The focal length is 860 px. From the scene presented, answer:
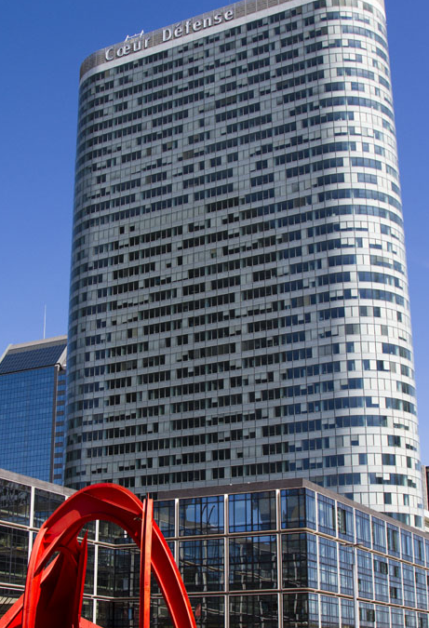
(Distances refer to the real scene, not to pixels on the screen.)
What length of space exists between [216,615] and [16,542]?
19792 millimetres

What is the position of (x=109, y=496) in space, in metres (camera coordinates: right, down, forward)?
(-4.73, 8.23, 38.41)

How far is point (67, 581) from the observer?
40.9 metres

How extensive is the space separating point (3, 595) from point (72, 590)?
3150 centimetres

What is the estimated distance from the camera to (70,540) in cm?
3974

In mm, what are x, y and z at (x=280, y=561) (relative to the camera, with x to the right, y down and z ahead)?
(5828, 21846, 75490)

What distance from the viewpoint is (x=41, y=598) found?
132ft

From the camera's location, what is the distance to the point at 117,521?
130 ft

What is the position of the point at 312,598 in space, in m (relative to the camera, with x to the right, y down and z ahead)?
(8.50, 24.80, 74.45)

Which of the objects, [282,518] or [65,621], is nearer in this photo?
[65,621]

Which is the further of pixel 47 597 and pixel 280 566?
pixel 280 566

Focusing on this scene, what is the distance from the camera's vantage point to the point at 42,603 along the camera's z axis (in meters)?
40.2

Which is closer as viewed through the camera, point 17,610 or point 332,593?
point 17,610

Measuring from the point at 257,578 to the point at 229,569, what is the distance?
117 inches

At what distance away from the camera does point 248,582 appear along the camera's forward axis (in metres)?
76.8

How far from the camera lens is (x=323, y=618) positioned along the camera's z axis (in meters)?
76.0

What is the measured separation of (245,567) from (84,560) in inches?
1558

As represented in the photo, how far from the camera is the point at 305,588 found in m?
73.9

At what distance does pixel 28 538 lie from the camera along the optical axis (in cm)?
7362

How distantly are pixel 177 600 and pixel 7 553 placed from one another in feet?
128

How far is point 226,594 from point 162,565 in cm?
4363
